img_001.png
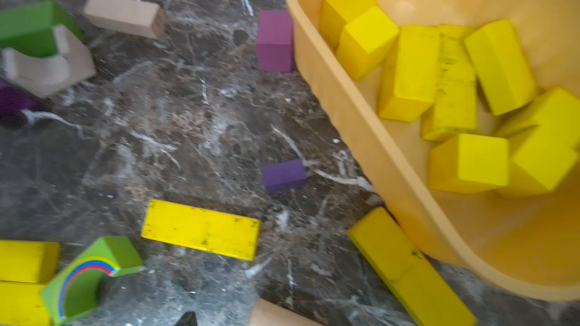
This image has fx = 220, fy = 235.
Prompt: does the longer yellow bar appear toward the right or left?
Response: Left.

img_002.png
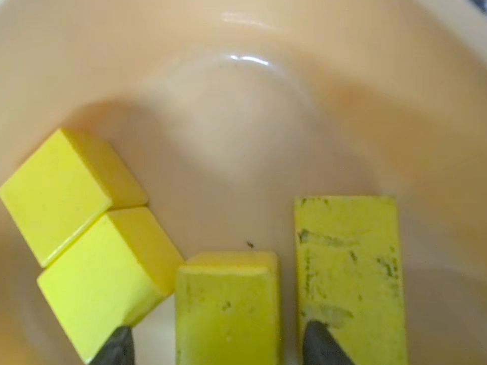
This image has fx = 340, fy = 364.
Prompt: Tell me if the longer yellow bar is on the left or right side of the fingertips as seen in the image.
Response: Right.

